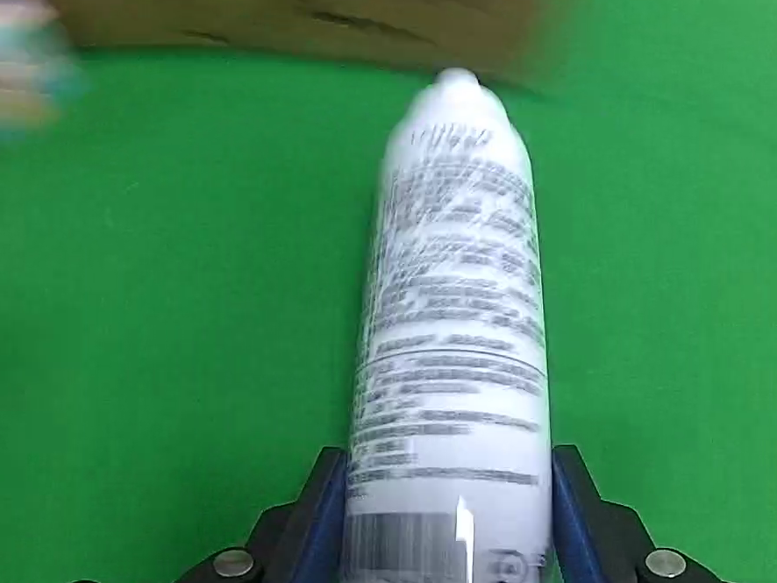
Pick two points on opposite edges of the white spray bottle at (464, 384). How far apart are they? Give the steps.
True size ≈ 4.3 cm
Opposite edges: (354, 384), (547, 384)
Size in pixels = 547 − 354 = 193 px
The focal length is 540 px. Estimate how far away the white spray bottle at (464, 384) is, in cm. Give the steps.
Depth = focal length × true size ÷ size in pixels = 540 × 4.3 ÷ 193 = 12.0 cm
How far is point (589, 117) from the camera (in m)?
0.209
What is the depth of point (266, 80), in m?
0.214
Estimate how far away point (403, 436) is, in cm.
10.5
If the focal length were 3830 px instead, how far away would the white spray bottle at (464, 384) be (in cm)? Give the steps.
Depth = focal length × true size ÷ size in pixels = 3830 × 4.3 ÷ 193 = 85.3 cm
